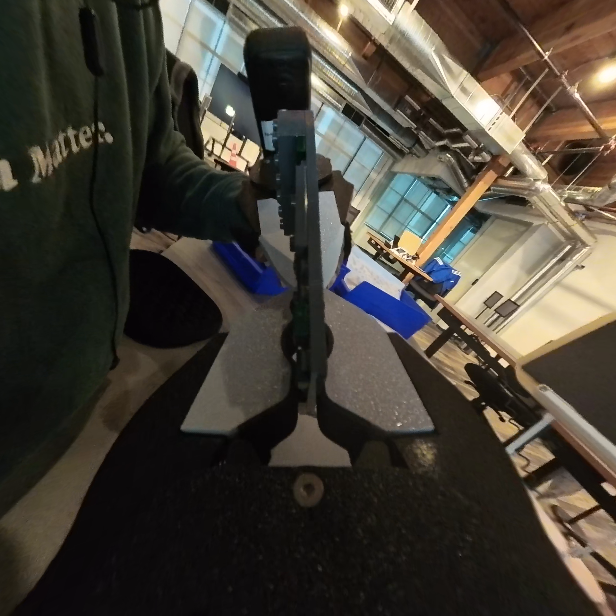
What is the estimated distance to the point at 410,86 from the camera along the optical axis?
14.054 ft

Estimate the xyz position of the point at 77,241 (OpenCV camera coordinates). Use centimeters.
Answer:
(-14.3, -4.1, 16.1)

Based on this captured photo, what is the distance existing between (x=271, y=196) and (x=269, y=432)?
7.61 inches

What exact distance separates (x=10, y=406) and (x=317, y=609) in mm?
180

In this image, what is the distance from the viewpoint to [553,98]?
3.324m

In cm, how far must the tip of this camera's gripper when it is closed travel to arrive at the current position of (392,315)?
67.0

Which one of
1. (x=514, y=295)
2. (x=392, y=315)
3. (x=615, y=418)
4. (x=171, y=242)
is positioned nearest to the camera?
(x=615, y=418)

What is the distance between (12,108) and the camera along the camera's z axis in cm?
10.2

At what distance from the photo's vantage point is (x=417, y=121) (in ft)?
15.782

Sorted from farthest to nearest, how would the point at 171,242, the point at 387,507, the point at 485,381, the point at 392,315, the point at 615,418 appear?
the point at 485,381
the point at 392,315
the point at 171,242
the point at 615,418
the point at 387,507

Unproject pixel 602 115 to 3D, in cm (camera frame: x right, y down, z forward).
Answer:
(341.2, -222.3, 299.2)

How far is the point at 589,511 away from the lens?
186.4 cm

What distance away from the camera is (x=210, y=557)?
41 millimetres

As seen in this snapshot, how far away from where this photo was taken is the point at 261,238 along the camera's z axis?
190 millimetres

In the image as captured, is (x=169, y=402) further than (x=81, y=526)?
Yes

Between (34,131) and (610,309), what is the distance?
5.684 meters

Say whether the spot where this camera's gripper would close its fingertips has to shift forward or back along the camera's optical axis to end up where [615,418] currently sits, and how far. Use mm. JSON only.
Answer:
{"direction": "forward", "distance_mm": 229}

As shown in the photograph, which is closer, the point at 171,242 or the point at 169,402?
the point at 169,402

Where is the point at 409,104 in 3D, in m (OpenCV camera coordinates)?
(1.795, -3.616, 4.584)

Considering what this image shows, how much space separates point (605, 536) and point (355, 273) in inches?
27.50

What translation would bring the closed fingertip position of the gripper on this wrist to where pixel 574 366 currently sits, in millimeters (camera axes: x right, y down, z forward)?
(455, 109, 297)

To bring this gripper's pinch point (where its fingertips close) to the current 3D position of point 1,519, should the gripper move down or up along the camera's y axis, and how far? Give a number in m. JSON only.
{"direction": "down", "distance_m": 0.123}

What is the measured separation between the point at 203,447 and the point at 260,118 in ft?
0.761

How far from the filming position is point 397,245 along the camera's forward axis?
361.8cm

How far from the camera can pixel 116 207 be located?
188mm

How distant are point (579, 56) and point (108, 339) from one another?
4778 millimetres

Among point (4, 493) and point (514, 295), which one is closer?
point (4, 493)
